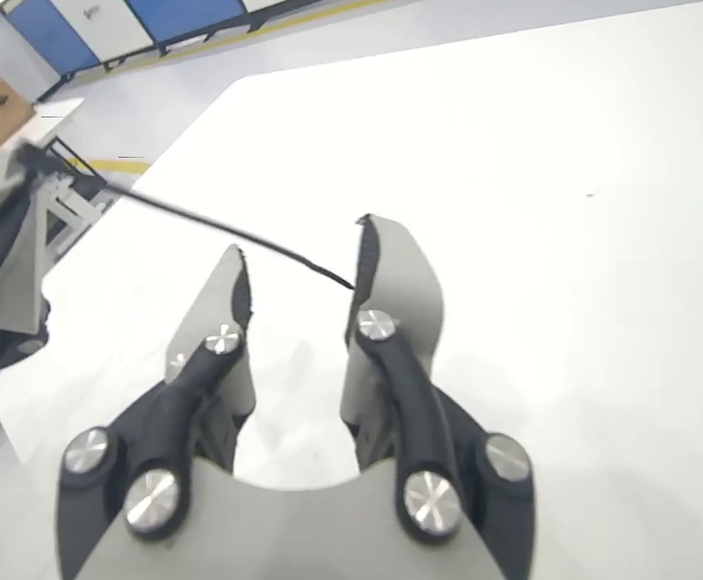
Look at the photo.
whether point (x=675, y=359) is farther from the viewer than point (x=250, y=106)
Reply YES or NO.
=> NO
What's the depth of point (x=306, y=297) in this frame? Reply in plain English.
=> It's roughly 0.291 m from the lens.
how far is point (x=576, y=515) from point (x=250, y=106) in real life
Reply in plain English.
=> ~0.561 m
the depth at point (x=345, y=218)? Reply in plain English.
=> 0.318 m or so.
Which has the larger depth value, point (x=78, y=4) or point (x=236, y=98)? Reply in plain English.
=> Point (x=78, y=4), I'd say.
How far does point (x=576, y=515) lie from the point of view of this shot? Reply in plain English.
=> 0.179 m or so.
